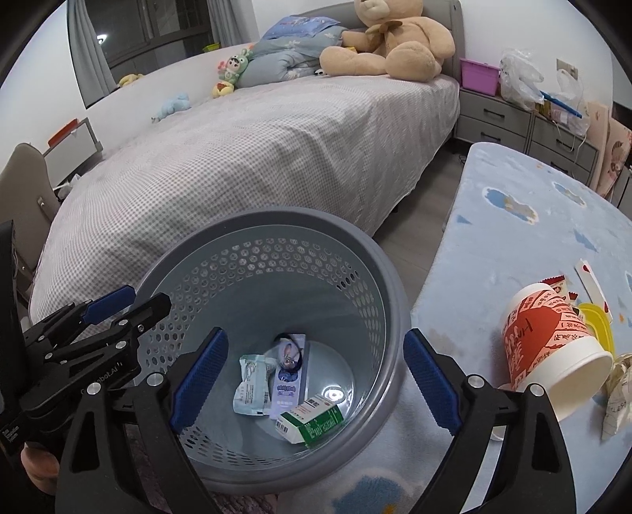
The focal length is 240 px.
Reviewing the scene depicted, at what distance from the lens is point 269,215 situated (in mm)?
255

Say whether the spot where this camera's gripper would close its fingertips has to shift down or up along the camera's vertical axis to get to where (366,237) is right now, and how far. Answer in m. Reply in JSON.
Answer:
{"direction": "up", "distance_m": 0.060}

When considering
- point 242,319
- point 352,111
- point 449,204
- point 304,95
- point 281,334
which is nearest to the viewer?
point 242,319

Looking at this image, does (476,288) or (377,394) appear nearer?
(377,394)

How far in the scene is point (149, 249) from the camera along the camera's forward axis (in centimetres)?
25.4

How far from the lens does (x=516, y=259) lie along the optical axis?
0.602 feet

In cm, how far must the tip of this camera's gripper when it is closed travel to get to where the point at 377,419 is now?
6.2

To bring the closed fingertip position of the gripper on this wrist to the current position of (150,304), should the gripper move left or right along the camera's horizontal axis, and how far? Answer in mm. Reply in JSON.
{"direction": "left", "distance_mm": 116}

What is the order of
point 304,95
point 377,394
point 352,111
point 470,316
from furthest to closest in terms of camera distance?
point 304,95
point 352,111
point 470,316
point 377,394

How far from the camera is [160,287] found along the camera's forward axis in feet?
0.76

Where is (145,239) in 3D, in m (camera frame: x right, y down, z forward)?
(-0.211, -0.032, 0.245)

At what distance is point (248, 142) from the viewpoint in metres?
0.33

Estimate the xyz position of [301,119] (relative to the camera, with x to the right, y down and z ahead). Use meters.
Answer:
(-0.027, -0.259, 0.378)

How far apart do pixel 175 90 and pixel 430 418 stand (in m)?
1.94

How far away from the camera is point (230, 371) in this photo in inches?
13.86

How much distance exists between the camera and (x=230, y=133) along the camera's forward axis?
1.128ft

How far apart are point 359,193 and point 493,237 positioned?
382 millimetres

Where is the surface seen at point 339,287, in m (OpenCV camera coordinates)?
(0.026, 0.026, 0.275)

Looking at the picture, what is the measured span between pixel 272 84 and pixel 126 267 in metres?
1.23

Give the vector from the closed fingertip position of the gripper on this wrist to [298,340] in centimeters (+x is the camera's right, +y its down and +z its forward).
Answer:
(-3.0, 8.7, 25.6)

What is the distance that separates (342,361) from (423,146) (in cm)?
80.0

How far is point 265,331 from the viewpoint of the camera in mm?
382

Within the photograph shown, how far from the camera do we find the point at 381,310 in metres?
0.18

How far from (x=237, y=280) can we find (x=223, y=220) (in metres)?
0.09

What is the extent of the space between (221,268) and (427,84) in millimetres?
1021

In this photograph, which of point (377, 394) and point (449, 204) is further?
point (449, 204)
